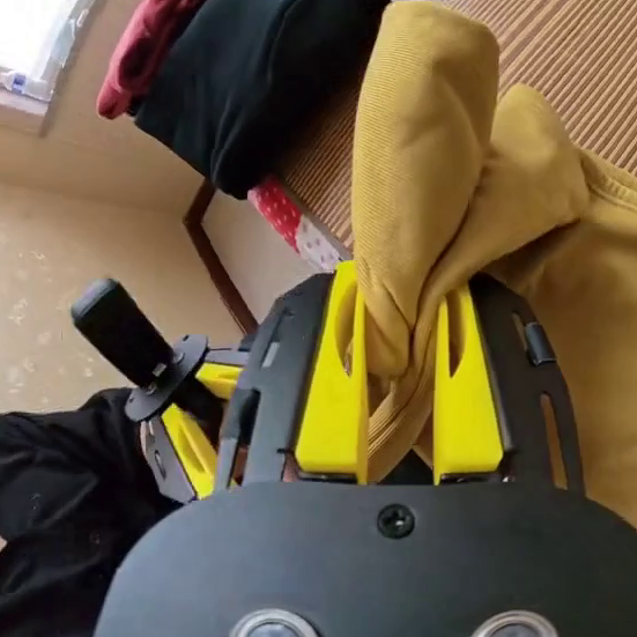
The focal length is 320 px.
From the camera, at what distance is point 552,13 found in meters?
0.170

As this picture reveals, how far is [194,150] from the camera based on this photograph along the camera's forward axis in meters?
0.355

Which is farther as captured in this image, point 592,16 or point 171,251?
point 171,251

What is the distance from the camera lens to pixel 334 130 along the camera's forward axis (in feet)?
1.036

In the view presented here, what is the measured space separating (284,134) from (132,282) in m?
1.020

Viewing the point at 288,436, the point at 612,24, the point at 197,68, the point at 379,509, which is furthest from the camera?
the point at 197,68

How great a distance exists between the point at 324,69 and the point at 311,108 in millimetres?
44

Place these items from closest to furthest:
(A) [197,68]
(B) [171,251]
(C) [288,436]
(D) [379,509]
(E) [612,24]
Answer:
(D) [379,509], (C) [288,436], (E) [612,24], (A) [197,68], (B) [171,251]

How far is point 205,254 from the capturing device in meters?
1.427

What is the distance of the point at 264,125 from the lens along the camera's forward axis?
303mm

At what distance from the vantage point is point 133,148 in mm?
1146

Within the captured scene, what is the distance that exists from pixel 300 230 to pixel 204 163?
0.469 ft

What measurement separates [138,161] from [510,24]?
144.4 centimetres

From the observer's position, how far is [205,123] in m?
0.333

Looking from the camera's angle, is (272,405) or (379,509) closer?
(379,509)

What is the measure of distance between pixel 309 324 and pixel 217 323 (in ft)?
3.853

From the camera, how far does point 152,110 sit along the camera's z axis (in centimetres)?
36.0

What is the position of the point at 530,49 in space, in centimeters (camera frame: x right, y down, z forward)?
(19.3, -26.1, 19.5)

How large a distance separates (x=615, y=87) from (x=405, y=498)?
353mm

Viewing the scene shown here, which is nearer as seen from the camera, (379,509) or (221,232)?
(379,509)

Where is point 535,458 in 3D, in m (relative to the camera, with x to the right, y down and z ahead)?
(0.043, 0.031, 0.054)

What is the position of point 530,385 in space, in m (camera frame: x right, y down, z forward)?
(0.049, 0.018, 0.066)

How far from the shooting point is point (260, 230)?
126.4 cm
